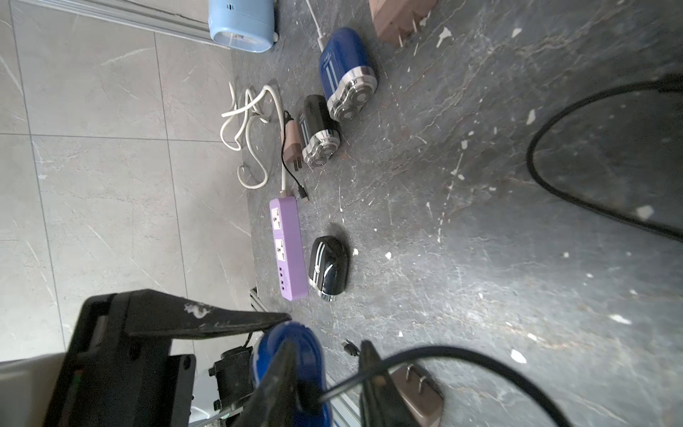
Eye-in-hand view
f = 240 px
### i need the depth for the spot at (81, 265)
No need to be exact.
Its depth is about 571 millimeters.

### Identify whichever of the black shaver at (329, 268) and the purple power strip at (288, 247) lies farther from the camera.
The purple power strip is the more distant one.

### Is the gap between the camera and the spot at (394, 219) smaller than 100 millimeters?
no

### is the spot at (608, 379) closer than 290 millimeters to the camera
yes

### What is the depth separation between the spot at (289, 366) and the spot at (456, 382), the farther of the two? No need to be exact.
That's about 103 millimeters.

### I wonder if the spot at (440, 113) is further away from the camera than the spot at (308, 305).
no

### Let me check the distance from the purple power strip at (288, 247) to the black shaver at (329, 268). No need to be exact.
Best guess: 126 millimeters.

